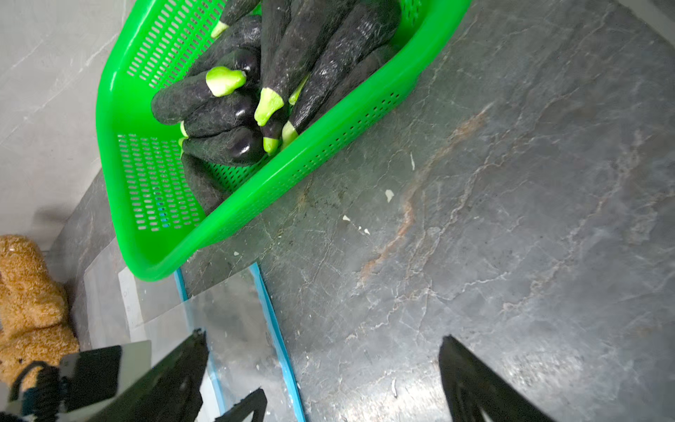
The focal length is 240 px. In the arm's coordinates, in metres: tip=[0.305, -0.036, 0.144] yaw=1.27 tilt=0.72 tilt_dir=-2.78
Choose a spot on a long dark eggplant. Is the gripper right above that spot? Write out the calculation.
Long dark eggplant: at (320, 16)
Going straight down, the gripper lands at: (396, 283)
Error right in the picture ≈ -0.047 m
Error up in the picture ≈ 0.210 m
Picture right, in the arm's axes = (cos(yaw), sin(yaw)) = (cos(1.27), sin(1.27)) = (0.296, 0.955)
Picture up, in the arm's axes = (-sin(yaw), cos(yaw)) = (-0.955, 0.296)
Move = error right × picture right + error up × picture up = -0.047 × (0.296, 0.955) + 0.210 × (-0.955, 0.296) = (-0.214, 0.017) m
Goal = tip + move = (0.305, -0.036) + (-0.214, 0.017) = (0.091, -0.019) m
Distance to move = √((-0.214)² + 0.017²) = 0.215 m
Lined up (within 0.02 m)? 0.215 ≥ 0.02, so no
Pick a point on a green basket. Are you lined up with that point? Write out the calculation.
Green basket: at (162, 227)
Going straight down, the gripper lands at: (396, 283)
Error right in the picture ≈ -0.260 m
Error up in the picture ≈ 0.045 m
Picture right, in the arm's axes = (cos(yaw), sin(yaw)) = (cos(1.27), sin(1.27)) = (0.296, 0.955)
Picture up, in the arm's axes = (-sin(yaw), cos(yaw)) = (-0.955, 0.296)
Move = error right × picture right + error up × picture up = -0.260 × (0.296, 0.955) + 0.045 × (-0.955, 0.296) = (-0.120, -0.235) m
Goal = tip + move = (0.305, -0.036) + (-0.120, -0.235) = (0.185, -0.271) m
Distance to move = √((-0.120)² + (-0.235)²) = 0.264 m
Lined up (within 0.02 m)? 0.264 ≥ 0.02, so no
